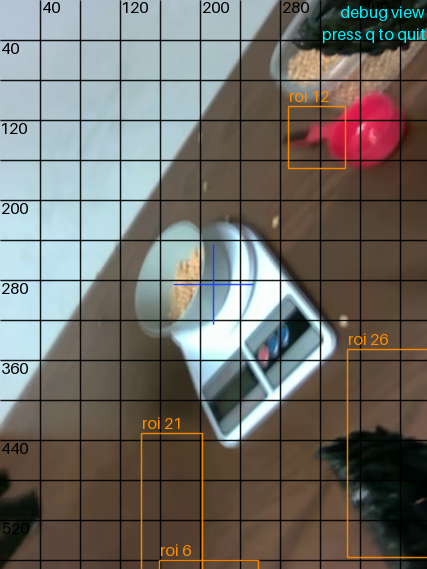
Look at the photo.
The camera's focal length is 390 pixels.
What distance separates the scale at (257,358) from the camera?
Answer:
36cm
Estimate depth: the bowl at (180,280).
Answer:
44cm
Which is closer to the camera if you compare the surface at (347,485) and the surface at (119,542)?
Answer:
the surface at (347,485)
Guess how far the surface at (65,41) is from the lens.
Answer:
50cm
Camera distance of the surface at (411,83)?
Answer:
33cm
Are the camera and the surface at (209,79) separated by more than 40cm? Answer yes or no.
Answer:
yes
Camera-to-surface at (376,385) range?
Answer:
29cm
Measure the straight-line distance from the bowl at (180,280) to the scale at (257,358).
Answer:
13cm
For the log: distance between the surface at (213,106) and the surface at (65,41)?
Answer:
23cm
